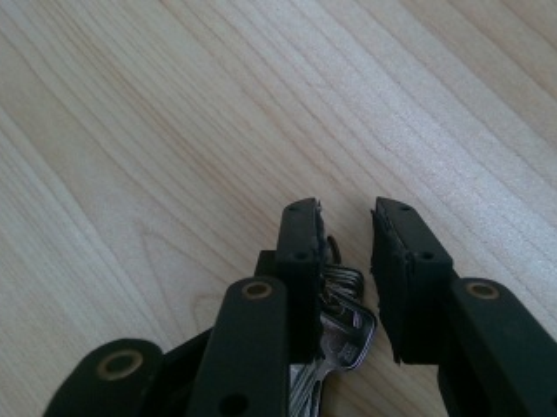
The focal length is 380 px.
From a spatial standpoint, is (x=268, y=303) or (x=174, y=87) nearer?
(x=268, y=303)

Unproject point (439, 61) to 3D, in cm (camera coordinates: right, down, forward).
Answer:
(4.9, -4.5, 11.1)

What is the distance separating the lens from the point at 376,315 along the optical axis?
0.095m

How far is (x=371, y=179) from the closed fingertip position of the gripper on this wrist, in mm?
18

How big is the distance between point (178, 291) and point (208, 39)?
84 millimetres

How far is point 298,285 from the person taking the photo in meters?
0.073

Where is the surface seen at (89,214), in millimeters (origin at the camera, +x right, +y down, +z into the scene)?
(-63, 2, 134)

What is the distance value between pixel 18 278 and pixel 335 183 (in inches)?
4.48

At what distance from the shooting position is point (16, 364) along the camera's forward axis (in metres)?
0.138

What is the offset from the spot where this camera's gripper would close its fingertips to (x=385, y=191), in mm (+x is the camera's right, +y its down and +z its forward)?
(13, -11, 2)

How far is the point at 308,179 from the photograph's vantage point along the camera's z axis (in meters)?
0.118

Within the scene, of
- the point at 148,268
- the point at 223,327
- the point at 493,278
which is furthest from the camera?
the point at 148,268

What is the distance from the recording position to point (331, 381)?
114 mm

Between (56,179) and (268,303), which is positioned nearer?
(268,303)

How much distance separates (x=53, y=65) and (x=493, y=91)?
0.147 metres

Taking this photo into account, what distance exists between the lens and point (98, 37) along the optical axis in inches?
5.37

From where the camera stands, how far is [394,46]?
11.4cm

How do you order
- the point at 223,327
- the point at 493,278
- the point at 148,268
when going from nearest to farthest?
the point at 223,327, the point at 493,278, the point at 148,268

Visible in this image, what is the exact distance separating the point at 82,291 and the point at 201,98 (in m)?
0.076

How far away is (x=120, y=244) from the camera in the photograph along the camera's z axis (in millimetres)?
131

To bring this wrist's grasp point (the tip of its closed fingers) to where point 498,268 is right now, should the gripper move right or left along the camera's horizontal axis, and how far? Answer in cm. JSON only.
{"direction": "right", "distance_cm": 4.5}

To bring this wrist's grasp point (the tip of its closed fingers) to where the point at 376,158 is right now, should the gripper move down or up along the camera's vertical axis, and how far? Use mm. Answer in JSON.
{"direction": "up", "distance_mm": 22}

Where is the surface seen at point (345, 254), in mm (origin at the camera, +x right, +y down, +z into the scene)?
(21, 14, 115)

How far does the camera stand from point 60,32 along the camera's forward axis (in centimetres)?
14.0

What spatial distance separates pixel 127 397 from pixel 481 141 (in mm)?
108
